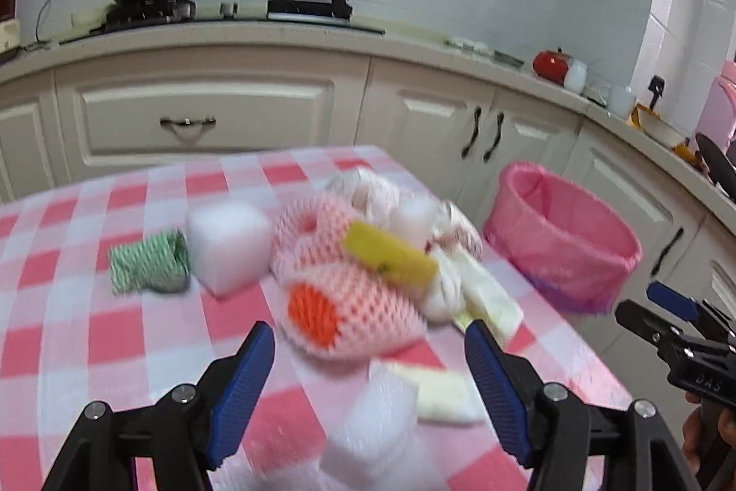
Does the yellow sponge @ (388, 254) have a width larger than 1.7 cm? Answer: Yes.
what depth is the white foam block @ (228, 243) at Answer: Maybe 24.3 cm.
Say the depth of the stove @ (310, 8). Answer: 67.3 cm from the camera.
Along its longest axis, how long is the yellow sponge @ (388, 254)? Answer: close to 7.5 cm
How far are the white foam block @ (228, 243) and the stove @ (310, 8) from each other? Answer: Just about 72.3 cm.
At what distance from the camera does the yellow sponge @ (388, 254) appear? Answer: 22.2 cm from the camera.
